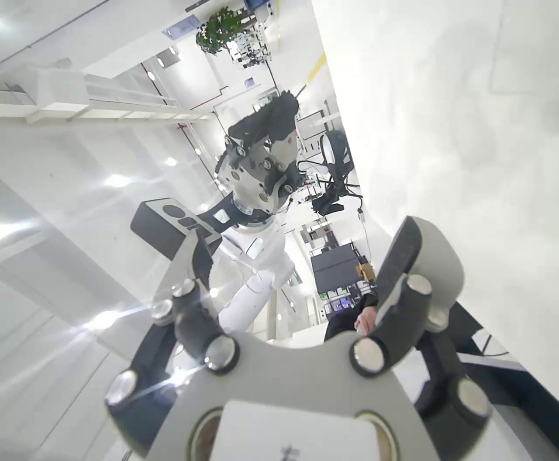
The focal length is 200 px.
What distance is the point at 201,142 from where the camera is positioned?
6372mm

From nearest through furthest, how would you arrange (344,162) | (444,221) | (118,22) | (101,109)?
(444,221) → (344,162) → (118,22) → (101,109)

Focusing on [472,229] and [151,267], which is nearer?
[472,229]

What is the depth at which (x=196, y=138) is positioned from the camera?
6.183m

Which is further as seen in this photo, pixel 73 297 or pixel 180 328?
pixel 73 297

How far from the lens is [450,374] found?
0.217 feet

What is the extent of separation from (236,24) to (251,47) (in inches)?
36.15

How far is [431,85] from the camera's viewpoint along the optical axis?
181 millimetres

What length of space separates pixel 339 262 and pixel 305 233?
1171mm

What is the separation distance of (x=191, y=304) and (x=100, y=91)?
6445 mm

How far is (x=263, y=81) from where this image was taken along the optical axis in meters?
5.723

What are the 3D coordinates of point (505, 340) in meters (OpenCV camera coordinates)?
(0.218, 0.130, 0.201)

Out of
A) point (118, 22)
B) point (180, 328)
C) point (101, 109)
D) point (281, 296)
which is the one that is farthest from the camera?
point (281, 296)

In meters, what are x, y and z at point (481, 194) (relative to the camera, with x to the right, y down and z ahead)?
(0.162, -0.019, 0.170)

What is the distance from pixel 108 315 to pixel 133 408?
480.5cm

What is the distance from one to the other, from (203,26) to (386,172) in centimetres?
576.3

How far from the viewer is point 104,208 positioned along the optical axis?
372.4 cm

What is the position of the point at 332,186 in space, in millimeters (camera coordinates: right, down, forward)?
(493, -394, 2661)

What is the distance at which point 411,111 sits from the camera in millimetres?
220

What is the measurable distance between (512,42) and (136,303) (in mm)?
5051

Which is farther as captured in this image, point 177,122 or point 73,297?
point 177,122

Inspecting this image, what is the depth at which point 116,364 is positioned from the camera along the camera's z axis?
3.306m

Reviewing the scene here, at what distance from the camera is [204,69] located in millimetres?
5452
